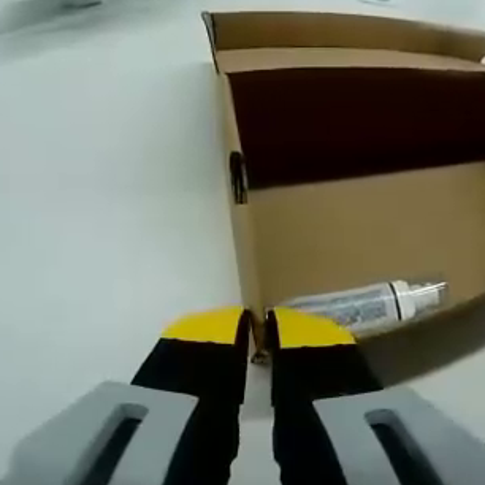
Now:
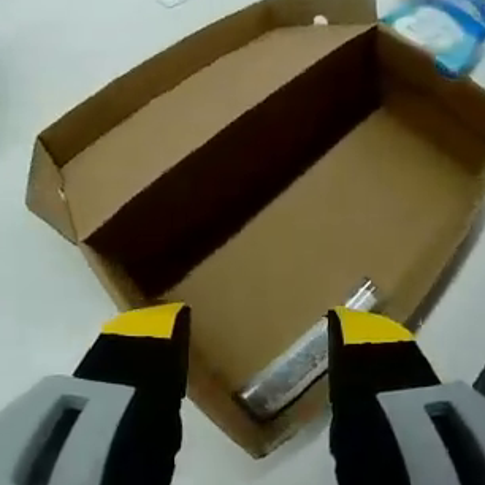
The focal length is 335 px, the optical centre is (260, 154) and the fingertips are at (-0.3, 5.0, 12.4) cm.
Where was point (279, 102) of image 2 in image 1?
[440, 83]
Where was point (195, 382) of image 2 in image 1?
[245, 260]
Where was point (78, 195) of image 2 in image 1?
[227, 61]
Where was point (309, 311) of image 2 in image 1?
[368, 277]
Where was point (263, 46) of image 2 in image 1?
[433, 57]
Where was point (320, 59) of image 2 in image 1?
[484, 72]
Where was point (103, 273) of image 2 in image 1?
[230, 110]
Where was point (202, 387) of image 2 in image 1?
[248, 270]
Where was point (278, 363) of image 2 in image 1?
[322, 296]
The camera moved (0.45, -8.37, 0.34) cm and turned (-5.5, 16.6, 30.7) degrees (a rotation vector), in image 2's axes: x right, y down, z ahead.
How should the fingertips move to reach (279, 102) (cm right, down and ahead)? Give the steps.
Match in image 1: (440, 83)
Lens distortion: too large to triangulate
Depth ≈ 23.7 cm
Right of the camera = (x − centre x) × depth / focal length = (279 − 260) × 23.7 / 335 = 1.3 cm
Down from the camera = (y − centre y) × depth / focal length = (102 − 154) × 23.7 / 335 = -3.7 cm
From the fingertips = (right, down, depth) − fingertips = (1.3, -3.7, 23.7) − (-0.3, 5.0, 12.4) = (1.6, -8.7, 11.3) cm
Between the fingers? no
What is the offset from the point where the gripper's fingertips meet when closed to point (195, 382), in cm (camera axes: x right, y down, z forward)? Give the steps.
Match in image 1: (245, 260)
Lens distortion: too large to triangulate
Depth ≈ 14.7 cm
Right of the camera ≈ -3.5 cm
Down from the camera ≈ 12.3 cm
From the fingertips = (right, down, depth) − fingertips = (-3.5, 12.3, 14.7) − (-0.3, 5.0, 12.4) = (-3.2, 7.3, 2.3) cm
Between the fingers? no
